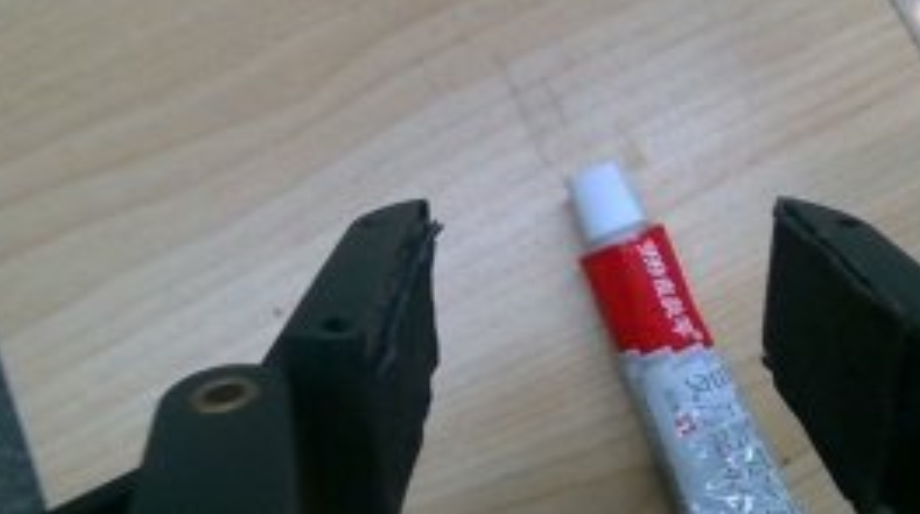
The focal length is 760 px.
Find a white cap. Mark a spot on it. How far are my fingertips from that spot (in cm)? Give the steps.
Where the fingertips would meet: at (589, 230), depth ≈ 11.2 cm
White cap: at (606, 208), depth ≈ 17.6 cm
Ahead = object depth − fingertip depth = 17.6 − 11.2 = 6.4 cm
Right of the fingertips ≈ 1.0 cm
Down from the fingertips ≈ -0.4 cm
Total distance = √(ahead² + right² + down²) = √(6.4² + 1.0² + (-0.4)²) = 6.5 cm
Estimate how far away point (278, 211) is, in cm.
19.3
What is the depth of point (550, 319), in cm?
18.6
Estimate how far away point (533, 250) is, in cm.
18.9
